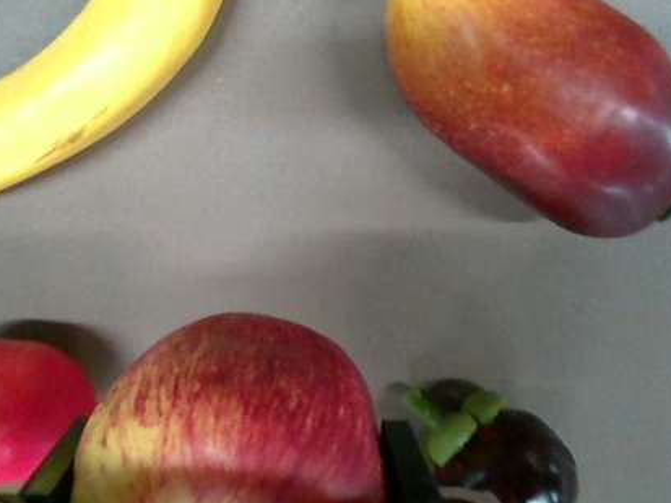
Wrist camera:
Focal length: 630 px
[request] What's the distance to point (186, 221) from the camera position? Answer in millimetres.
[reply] Approx. 254 mm.
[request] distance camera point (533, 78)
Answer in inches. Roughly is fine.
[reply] Approx. 7 in.
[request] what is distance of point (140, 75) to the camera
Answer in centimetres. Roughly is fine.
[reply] Approx. 20 cm.
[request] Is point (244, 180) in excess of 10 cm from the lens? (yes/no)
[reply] Yes.
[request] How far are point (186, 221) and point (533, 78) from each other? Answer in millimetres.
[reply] Approx. 141 mm.
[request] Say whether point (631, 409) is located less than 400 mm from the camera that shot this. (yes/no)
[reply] Yes.
